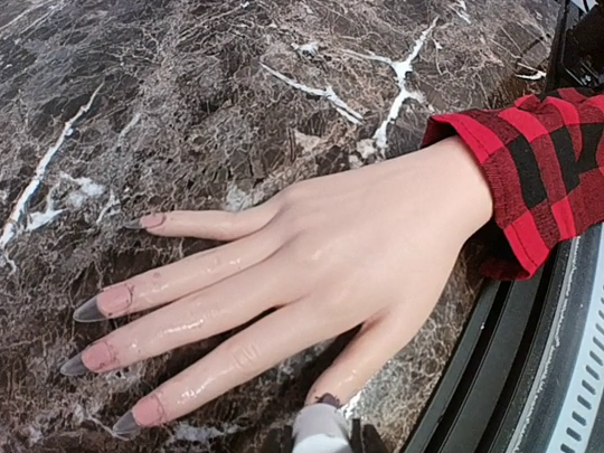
The camera sees the surface at 362,130 at a depth of 0.218 meters.
From the viewpoint of this photo, the surface at 30,324 is 0.138 meters away.
Seen from the camera, the surface at 428,291 lies at a depth of 0.160 meters.
Looking at the surface at 283,286 and the surface at 188,131, the one further back is the surface at 188,131.
When the surface at 74,386 and the surface at 19,216 are compared by distance to the camera, the closer is the surface at 74,386.
The distance of the surface at 283,286 from the surface at 428,291 is about 0.065 meters.
